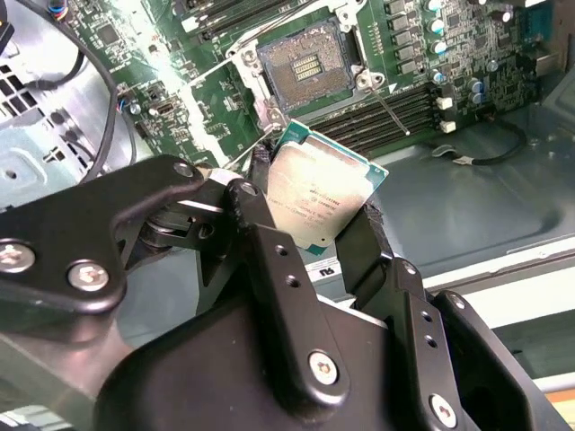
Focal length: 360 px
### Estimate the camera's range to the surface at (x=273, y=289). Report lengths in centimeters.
About 7.5 cm.

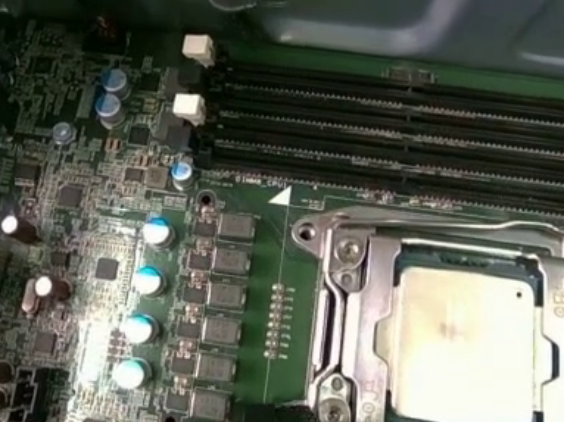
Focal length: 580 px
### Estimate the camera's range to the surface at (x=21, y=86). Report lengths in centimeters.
About 18.8 cm.

